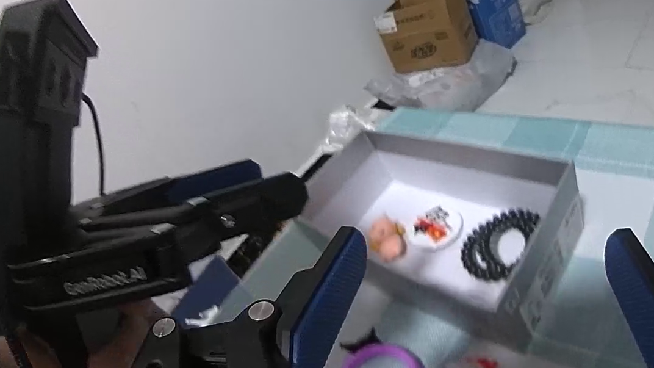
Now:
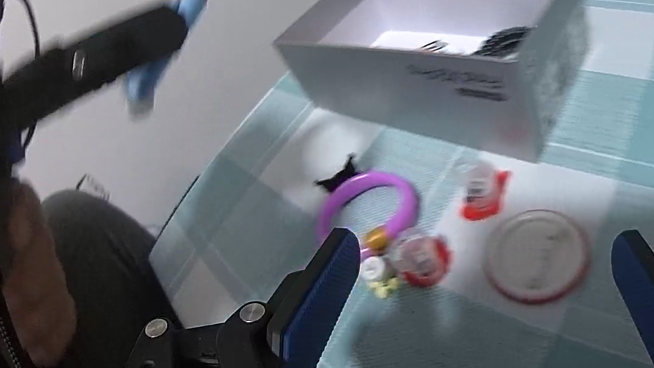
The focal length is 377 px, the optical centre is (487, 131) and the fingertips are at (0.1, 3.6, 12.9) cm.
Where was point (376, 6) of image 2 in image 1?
[381, 163]
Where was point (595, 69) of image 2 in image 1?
[586, 254]
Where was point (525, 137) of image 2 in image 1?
[514, 334]
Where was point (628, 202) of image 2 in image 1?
out of view
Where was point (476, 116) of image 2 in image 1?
[473, 316]
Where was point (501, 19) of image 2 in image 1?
[502, 196]
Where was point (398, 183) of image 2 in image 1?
[407, 358]
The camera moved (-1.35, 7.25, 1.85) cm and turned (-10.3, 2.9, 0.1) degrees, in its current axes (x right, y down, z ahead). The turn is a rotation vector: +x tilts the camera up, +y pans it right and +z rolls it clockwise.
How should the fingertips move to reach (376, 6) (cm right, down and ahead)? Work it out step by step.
In image 1: (381, 163)
Lens distortion: too large to triangulate
Estimated depth ≈ 28.8 cm
Right of the camera ≈ -9.1 cm
Down from the camera ≈ -10.3 cm
From the fingertips = (right, down, depth) - fingertips = (-9.1, -10.3, 28.8) - (0.1, 3.6, 12.9) = (-9.2, -13.9, 15.9) cm
Between the fingers? no
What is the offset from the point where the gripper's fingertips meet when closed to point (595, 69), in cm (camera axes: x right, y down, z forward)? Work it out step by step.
In image 1: (586, 254)
Lens distortion: too large to triangulate
Estimated depth ≈ 21.5 cm
Right of the camera ≈ 6.4 cm
Down from the camera ≈ -3.7 cm
From the fingertips = (right, down, depth) - fingertips = (6.4, -3.7, 21.5) - (0.1, 3.6, 12.9) = (6.3, -7.3, 8.6) cm
Between the fingers? no
